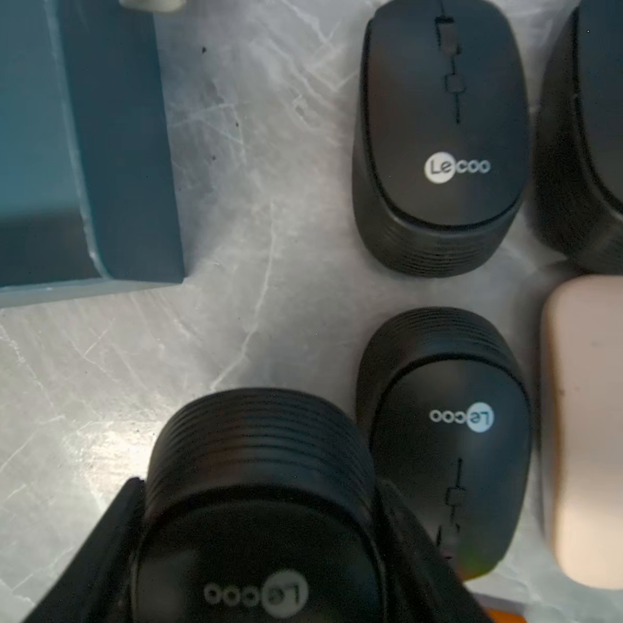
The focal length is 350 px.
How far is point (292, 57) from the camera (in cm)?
14.5
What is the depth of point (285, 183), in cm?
14.6
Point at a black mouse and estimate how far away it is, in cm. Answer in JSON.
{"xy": [441, 144], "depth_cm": 11.5}
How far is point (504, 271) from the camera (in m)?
0.144
